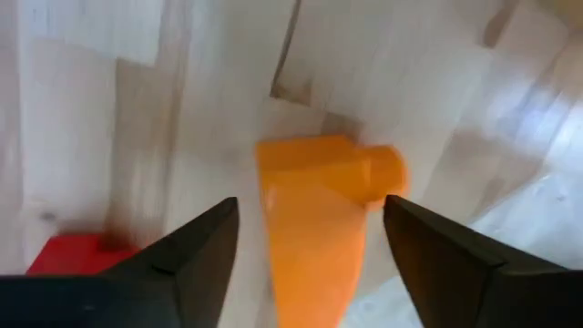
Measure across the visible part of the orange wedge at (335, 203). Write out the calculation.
Real size ≈ 7.3 cm
Endpoints: (328, 135), (347, 307)
Size in the image = √((347 − 328)² + (307 − 135)²) = 173 px
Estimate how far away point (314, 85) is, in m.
0.121
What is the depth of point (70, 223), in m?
0.128
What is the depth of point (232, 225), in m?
0.094
